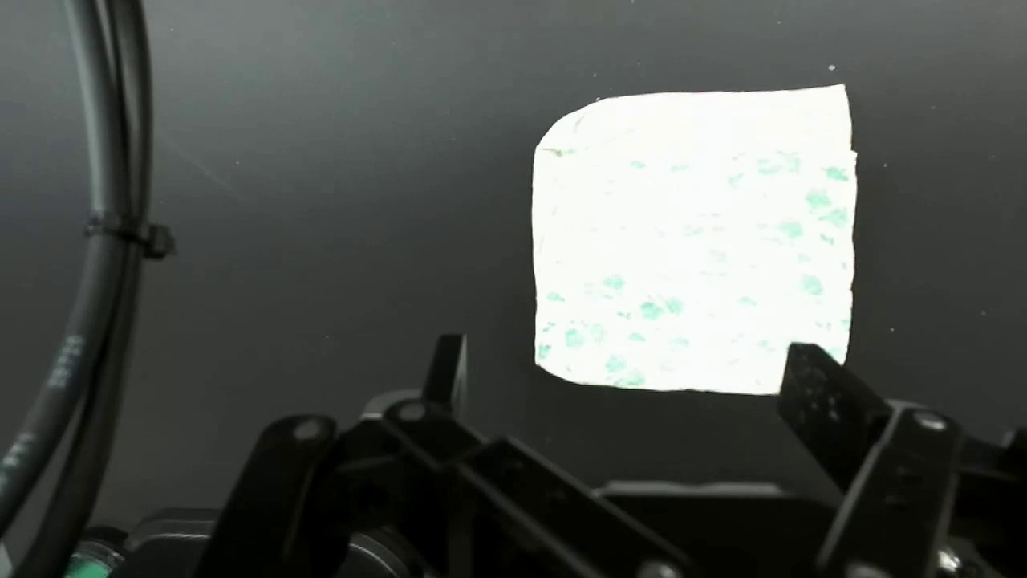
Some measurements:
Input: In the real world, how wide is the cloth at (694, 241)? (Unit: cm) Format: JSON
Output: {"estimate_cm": 18.2}
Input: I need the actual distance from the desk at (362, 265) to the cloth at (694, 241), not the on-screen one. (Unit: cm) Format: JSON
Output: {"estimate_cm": 21.4}
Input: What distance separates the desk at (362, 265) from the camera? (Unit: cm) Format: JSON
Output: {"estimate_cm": 39.5}
